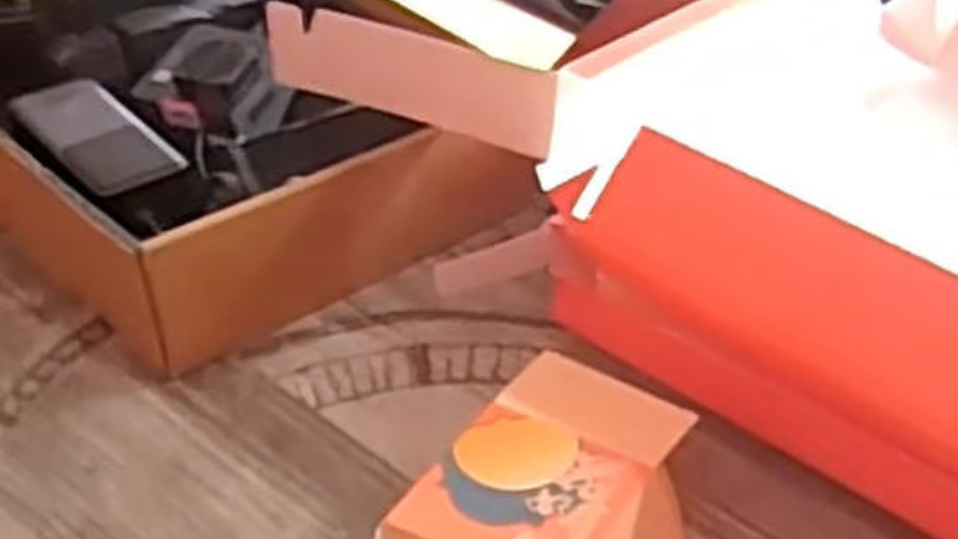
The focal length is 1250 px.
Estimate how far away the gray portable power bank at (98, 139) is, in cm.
73.0
